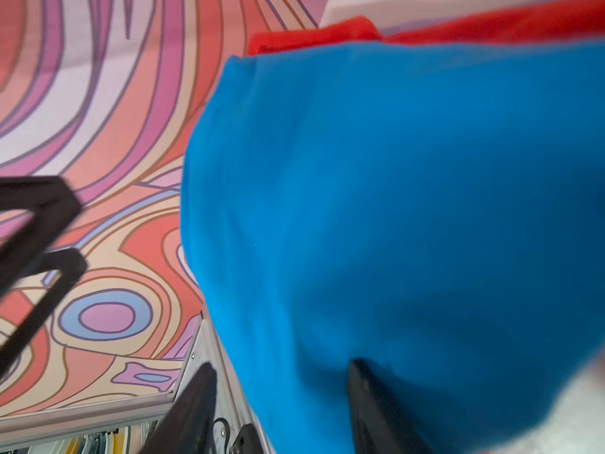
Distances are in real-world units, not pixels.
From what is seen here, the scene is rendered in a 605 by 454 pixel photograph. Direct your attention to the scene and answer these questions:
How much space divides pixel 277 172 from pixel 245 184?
0.101ft

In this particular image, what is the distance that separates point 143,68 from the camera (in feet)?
0.957

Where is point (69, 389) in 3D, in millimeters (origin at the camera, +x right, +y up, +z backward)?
(-384, -250, -433)

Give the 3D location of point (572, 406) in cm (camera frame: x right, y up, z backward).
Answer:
(10.5, -6.6, -12.1)

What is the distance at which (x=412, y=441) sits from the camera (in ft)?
0.212

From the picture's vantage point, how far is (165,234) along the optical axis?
0.391 m

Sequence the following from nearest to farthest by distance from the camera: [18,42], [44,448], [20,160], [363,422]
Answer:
[363,422], [18,42], [20,160], [44,448]

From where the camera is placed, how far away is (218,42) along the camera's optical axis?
0.317 m

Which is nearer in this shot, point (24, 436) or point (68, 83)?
point (68, 83)

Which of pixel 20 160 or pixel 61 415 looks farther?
pixel 61 415

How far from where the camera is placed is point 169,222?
385 mm

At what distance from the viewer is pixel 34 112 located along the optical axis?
0.859 ft

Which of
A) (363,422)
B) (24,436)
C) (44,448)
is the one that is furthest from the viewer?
(44,448)

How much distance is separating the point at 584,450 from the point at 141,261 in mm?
441

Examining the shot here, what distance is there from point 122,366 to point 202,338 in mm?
151

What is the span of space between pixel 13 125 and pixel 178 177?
16.9 cm

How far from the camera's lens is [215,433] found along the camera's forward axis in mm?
354

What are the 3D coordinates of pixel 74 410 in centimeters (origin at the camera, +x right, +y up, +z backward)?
(-39.0, -29.4, -45.2)

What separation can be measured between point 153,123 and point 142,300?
0.255 meters

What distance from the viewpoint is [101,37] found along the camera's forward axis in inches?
10.35

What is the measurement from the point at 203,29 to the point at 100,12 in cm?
10.0

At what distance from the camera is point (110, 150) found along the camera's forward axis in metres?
0.311
